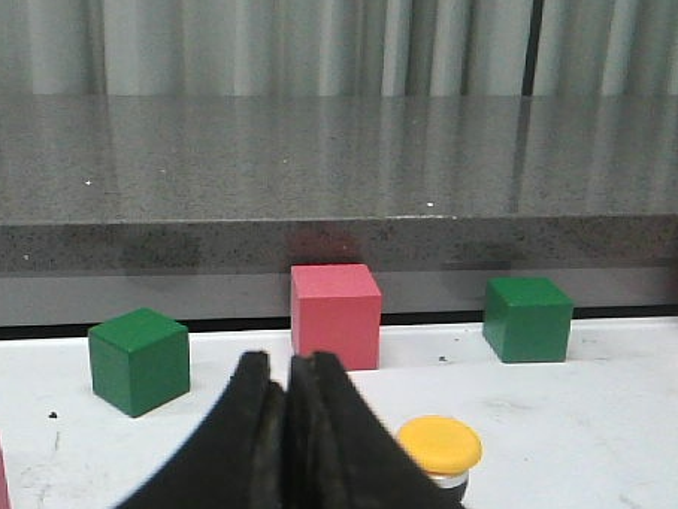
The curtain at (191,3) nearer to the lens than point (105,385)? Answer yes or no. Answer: no
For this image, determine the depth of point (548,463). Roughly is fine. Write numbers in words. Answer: forty-five centimetres
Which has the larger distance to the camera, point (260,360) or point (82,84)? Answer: point (82,84)
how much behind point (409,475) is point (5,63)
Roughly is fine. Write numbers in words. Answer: one hundred one centimetres
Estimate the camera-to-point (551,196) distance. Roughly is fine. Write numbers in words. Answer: sixty-four centimetres
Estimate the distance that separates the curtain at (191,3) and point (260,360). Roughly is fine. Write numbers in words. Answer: one hundred ten centimetres
